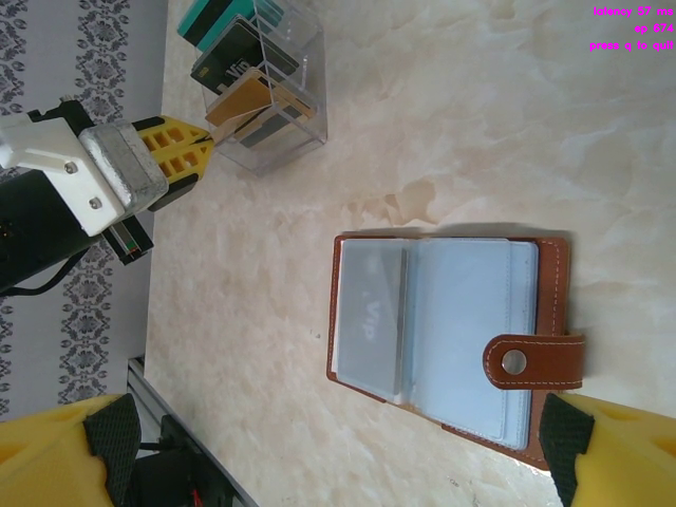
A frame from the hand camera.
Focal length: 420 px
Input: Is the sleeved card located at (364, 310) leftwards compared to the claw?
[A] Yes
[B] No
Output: B
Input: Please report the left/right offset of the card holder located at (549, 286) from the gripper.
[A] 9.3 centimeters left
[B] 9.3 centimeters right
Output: B
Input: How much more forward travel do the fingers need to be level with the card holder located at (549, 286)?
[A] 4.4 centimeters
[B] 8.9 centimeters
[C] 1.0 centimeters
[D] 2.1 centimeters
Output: B
